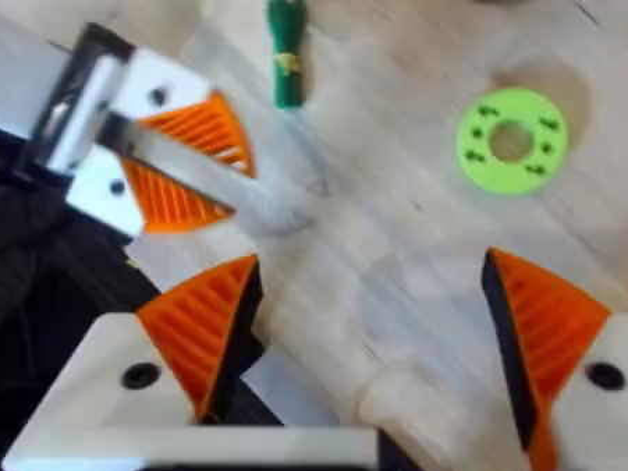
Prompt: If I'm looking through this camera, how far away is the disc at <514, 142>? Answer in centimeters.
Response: 43.9 cm

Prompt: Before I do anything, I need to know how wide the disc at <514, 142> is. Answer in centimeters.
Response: 8.8 cm

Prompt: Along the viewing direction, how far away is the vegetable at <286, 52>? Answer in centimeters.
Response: 45.3 cm

